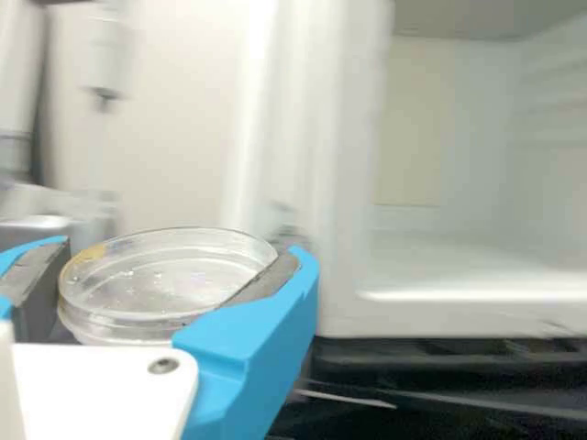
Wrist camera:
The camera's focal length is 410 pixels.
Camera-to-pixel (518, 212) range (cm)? Approximately 57.1 cm
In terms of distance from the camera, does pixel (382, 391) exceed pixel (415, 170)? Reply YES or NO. NO
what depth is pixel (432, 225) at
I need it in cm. Approximately 59.4 cm
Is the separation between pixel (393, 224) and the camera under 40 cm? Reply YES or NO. NO
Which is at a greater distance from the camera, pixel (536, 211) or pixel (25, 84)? Pixel (536, 211)
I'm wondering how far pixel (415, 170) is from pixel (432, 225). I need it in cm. Approximately 8.3 cm
